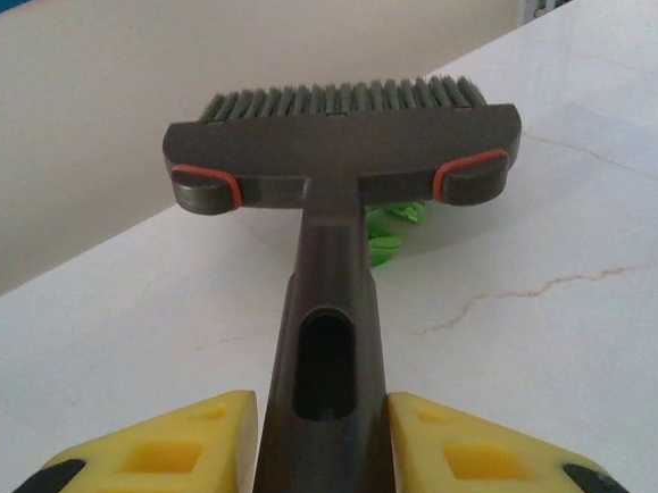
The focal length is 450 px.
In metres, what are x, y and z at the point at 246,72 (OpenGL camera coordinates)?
(-0.063, 0.131, -0.335)

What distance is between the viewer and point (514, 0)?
1.360 feet

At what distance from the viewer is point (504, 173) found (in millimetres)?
154

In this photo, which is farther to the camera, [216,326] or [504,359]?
[216,326]

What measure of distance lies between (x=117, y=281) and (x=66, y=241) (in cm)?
10.9

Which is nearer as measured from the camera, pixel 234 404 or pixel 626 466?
pixel 234 404

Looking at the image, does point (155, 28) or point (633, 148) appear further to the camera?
point (155, 28)

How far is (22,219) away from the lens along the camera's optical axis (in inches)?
12.50

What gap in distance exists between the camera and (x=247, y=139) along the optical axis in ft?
0.556

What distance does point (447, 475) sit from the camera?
0.061 m

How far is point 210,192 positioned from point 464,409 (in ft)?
0.414

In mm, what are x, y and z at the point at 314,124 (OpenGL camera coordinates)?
(-6, 47, -173)

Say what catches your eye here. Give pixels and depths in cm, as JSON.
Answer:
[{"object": "brush", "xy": [340, 151], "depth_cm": 16.0}, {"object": "table", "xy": [544, 322], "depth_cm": 19.1}]

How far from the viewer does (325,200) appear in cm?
13.7

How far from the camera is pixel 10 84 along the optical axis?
26.8 cm

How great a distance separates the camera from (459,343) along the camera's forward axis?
0.193 metres

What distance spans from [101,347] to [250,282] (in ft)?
0.285
